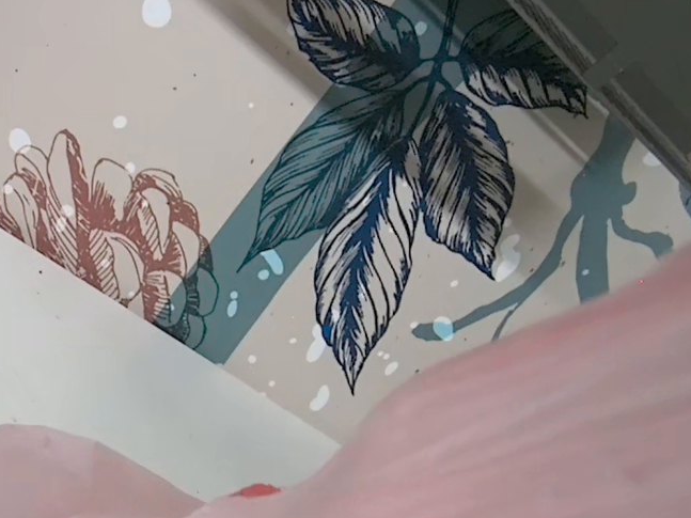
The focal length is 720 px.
The segment joining the surface at (483, 331) and the surface at (56, 247) has a length of 43.6 centimetres.
The distance between the lens and the surface at (483, 331) is 81.5 centimetres.
Going straight from the surface at (184, 8) to the surface at (27, 255) covers 21.8 centimetres.
The surface at (27, 255) appears at a camera distance of 56.3 centimetres.
In camera coordinates, the surface at (56, 247) has a depth of 60.7 centimetres.
From the look of it, the surface at (626, 195) is 79.4 centimetres from the camera.
From the viewpoint of this photo, the surface at (184, 8) is 57.6 centimetres away.
